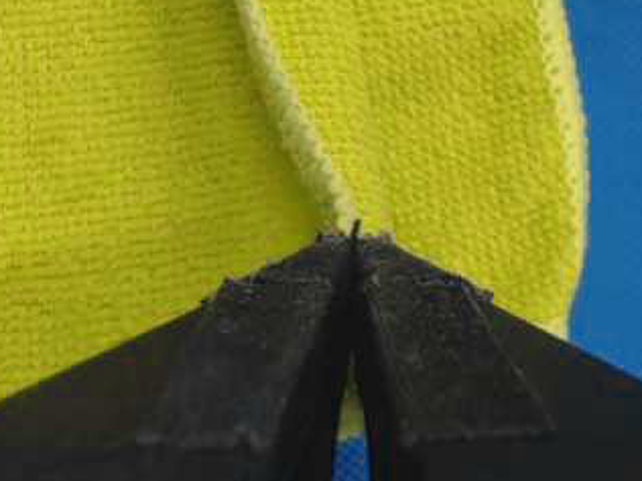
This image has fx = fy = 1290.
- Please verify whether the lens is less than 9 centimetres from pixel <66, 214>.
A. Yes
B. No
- B. No
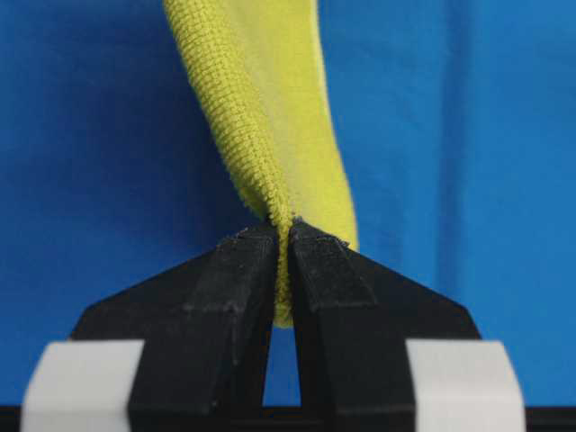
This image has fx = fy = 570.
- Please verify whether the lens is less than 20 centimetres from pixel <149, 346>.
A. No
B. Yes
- B. Yes
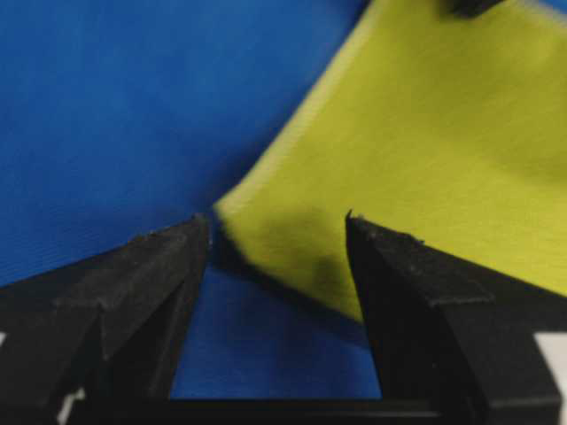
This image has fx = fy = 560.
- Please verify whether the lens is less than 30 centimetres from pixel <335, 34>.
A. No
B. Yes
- B. Yes
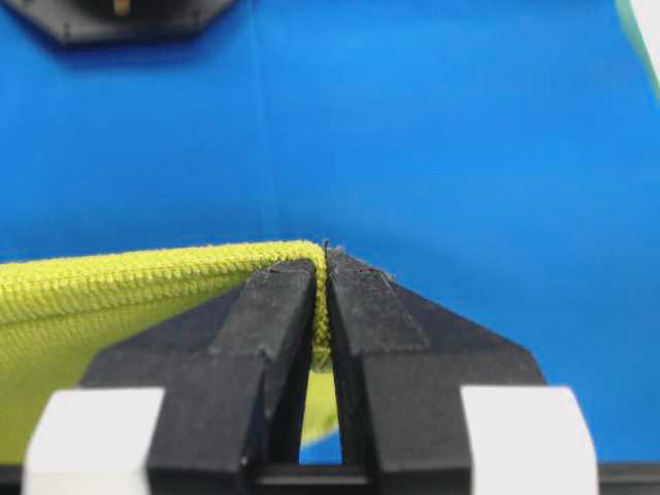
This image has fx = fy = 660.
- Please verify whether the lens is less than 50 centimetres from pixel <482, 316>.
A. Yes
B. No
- A. Yes
